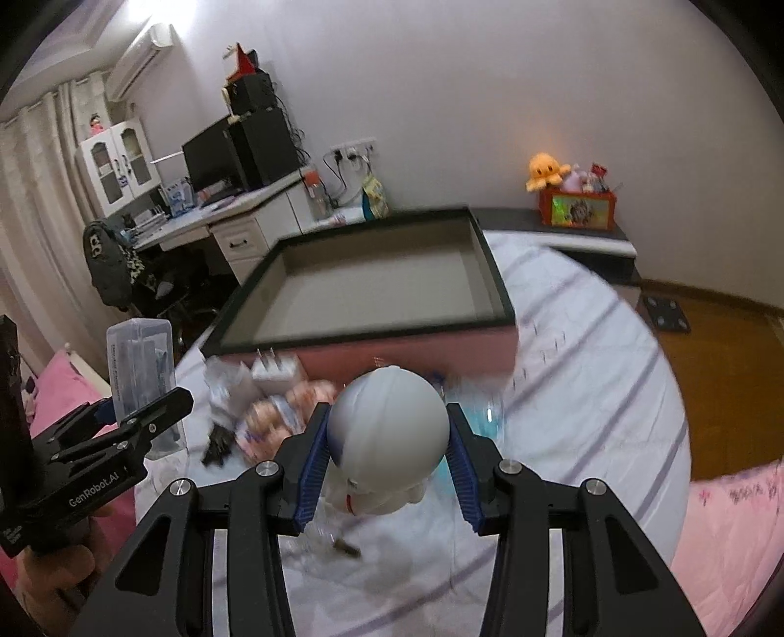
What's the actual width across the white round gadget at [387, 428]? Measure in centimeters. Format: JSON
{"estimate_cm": 4.3}
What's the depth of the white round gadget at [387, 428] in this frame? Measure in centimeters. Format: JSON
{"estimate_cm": 9.5}
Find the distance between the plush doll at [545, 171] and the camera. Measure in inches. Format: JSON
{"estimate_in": 36.2}
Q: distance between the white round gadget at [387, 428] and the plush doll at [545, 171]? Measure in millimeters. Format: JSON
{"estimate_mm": 1223}
